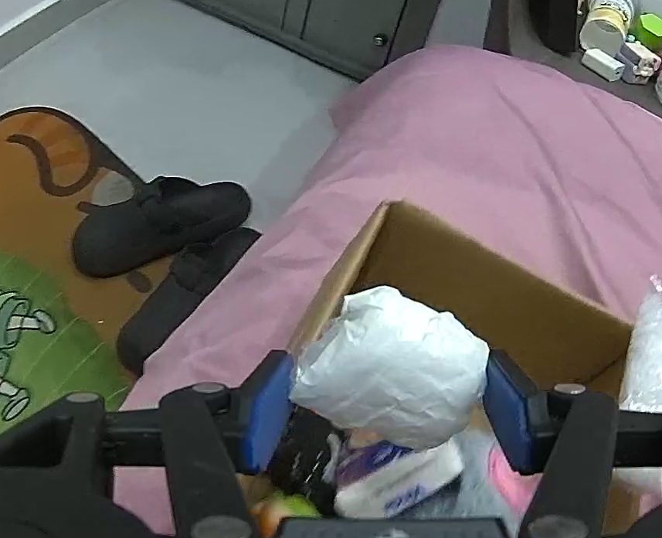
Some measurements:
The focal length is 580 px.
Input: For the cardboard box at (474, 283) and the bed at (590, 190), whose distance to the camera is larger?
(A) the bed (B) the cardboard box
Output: (A)
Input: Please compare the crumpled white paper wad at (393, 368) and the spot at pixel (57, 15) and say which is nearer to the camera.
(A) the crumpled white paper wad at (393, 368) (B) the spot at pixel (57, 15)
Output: (A)
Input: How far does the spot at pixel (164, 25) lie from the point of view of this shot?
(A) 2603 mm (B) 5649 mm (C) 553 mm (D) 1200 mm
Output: (D)
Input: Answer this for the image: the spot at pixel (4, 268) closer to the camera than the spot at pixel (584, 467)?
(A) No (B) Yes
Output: (A)
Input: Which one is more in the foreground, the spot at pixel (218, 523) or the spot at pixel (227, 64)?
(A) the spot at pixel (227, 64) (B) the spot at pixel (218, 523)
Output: (B)
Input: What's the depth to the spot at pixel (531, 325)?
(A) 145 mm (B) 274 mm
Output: (B)
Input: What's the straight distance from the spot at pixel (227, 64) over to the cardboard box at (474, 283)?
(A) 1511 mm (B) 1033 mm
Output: (B)
